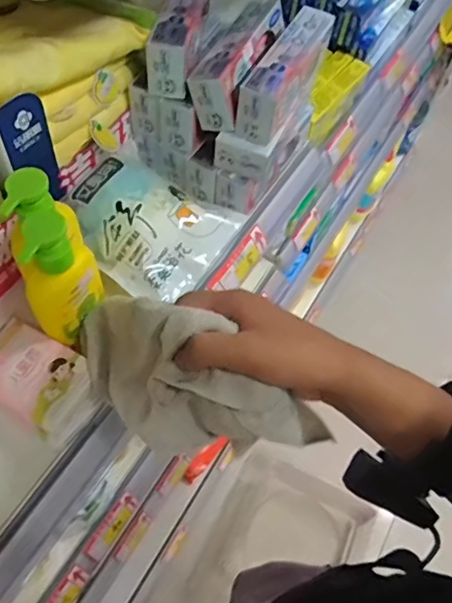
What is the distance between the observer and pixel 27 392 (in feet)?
1.474

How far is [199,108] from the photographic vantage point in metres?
0.529

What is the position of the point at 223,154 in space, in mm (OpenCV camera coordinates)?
(-2, -149, 548)

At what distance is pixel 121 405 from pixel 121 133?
0.314m

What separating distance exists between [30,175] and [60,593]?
50.3 cm

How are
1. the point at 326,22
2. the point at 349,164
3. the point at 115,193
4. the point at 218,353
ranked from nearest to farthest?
the point at 218,353, the point at 115,193, the point at 326,22, the point at 349,164

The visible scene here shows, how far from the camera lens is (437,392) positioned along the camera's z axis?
1.241 feet

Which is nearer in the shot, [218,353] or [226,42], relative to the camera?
[218,353]

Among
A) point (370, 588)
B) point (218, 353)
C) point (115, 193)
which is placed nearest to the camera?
point (218, 353)

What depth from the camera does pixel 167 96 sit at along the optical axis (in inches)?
20.94

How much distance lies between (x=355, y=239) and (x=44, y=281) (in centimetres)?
149.9

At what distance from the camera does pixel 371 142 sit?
1464 mm

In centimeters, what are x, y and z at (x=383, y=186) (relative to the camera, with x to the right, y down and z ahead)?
(51.9, -38.0, 179.2)

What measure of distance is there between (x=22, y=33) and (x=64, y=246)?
24.0 cm

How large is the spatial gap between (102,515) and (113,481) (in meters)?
0.043

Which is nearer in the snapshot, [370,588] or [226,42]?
[370,588]

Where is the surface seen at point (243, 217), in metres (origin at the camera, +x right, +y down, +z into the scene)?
(0.018, -0.089, 0.576)

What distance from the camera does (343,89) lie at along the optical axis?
0.720m

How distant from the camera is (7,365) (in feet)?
1.511

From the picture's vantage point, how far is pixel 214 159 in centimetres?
56.3

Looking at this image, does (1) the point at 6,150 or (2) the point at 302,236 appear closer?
(1) the point at 6,150

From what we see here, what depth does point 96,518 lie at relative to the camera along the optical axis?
0.679m

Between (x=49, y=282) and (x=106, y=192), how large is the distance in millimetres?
125
